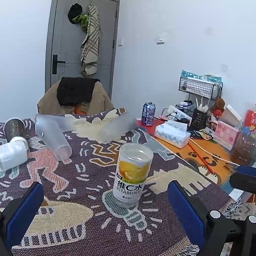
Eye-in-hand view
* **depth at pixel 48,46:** 1458 millimetres
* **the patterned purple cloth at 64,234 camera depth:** 213 millimetres
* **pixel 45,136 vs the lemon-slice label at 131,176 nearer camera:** the lemon-slice label at 131,176
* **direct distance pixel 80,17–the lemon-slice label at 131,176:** 1896 millimetres
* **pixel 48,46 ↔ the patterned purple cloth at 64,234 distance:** 1870 millimetres
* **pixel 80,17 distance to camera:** 1434 millimetres
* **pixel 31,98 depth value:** 1579 millimetres
